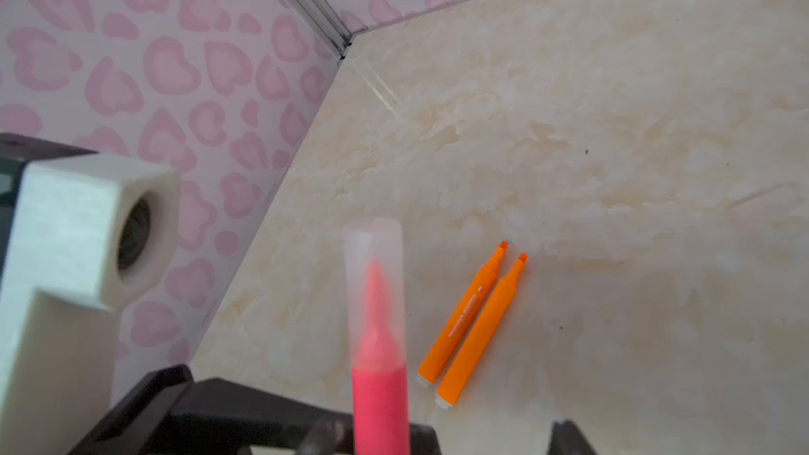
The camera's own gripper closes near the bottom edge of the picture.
Input: does the gripper's pointing line pass within 2 inches of the cap located at [373, 261]
(Y/N)
Output: Y
Input: Does the pen located at [378, 416] lie on the left-hand or right-hand side of the gripper?
Output: left
Input: What's the remaining forward stroke to the pen located at [378, 416]?
Output: 0.8 inches
